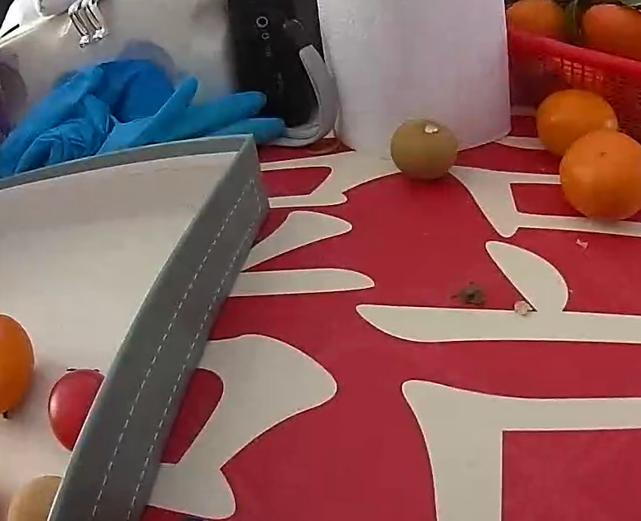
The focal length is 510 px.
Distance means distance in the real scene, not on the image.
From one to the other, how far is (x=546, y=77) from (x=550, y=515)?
0.651 ft

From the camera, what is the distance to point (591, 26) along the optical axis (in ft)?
0.658

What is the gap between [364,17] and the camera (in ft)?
0.622

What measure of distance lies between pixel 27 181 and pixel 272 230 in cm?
14.1

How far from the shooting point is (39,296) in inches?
8.00

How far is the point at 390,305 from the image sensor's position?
0.520 ft

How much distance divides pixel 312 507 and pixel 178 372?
0.056 meters

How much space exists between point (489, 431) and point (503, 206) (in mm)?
100

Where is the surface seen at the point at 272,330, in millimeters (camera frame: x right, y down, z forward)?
(-15, 22, 161)

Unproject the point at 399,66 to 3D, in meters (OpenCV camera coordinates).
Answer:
(0.028, -0.081, 0.199)

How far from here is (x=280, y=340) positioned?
157 millimetres

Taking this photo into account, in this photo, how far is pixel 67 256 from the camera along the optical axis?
0.220m

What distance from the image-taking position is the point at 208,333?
0.165m

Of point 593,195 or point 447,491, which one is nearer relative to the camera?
point 447,491

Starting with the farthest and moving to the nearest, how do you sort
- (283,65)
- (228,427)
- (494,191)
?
(283,65), (494,191), (228,427)

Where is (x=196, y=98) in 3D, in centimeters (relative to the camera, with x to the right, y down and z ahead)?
(-6.9, -8.8, 25.9)

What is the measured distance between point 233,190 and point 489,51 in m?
0.122

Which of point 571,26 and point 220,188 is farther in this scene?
point 571,26

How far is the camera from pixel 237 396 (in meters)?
0.144

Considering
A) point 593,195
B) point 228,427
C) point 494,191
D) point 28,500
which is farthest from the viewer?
point 494,191

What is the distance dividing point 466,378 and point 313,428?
4.4 centimetres

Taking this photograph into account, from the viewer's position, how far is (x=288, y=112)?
26.0 cm
